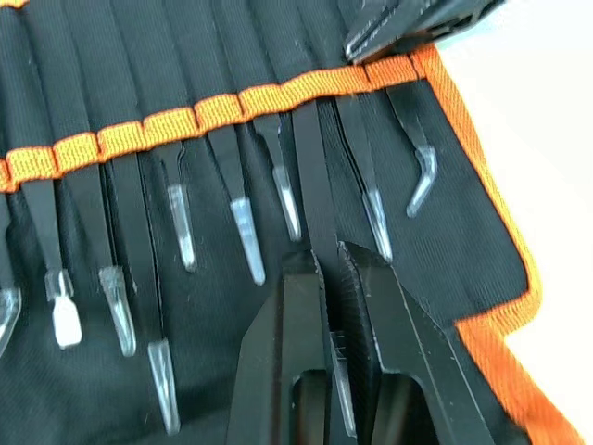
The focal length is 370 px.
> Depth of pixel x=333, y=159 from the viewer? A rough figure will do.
Roughly 112 millimeters.
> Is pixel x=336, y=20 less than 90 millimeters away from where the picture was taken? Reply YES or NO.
NO.
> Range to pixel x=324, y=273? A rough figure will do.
Roughly 96 millimeters.
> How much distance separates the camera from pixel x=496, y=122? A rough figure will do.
Roughly 127 millimeters.
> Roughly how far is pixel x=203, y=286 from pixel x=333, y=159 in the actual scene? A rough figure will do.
Roughly 54 millimeters.
